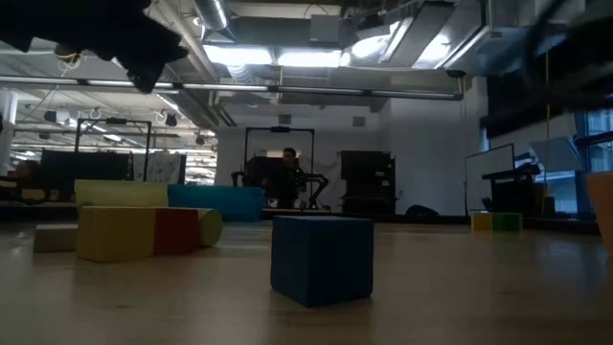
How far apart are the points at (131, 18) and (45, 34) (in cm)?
11.3
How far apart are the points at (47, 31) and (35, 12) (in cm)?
1.9
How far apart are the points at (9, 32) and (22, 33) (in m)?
0.014
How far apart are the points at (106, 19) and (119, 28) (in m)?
0.013
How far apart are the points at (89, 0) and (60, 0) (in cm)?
3.8
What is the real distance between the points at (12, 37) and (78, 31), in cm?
10.5
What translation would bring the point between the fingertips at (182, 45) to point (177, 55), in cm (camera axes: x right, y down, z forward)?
-0.8, 0.9, 0.6
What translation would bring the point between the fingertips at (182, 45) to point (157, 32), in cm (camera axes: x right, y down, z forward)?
-2.1, -0.8, -1.7
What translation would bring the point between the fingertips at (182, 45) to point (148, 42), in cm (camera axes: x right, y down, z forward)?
-3.0, 0.4, -1.6
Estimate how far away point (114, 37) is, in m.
0.332
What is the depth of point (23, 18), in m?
0.351
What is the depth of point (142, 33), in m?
0.337
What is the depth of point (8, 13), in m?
0.352
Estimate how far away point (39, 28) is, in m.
0.354
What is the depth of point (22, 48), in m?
0.381
